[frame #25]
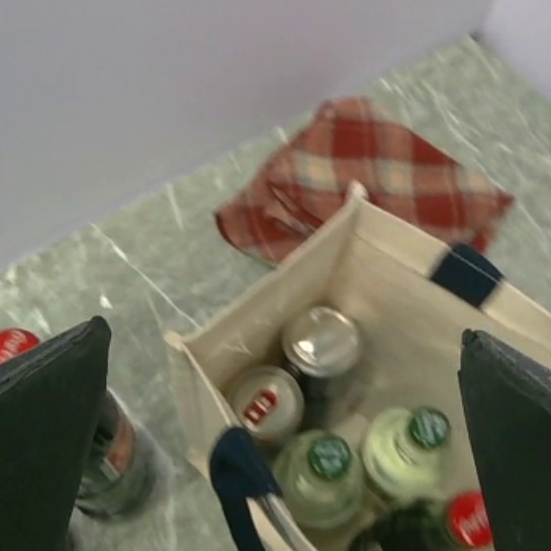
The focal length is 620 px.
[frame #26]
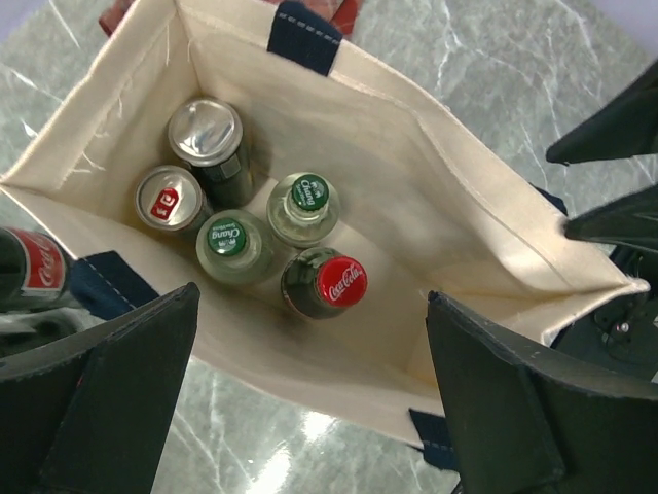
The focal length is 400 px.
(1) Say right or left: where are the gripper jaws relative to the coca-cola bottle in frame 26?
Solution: right
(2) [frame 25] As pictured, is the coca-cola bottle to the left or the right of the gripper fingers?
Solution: right
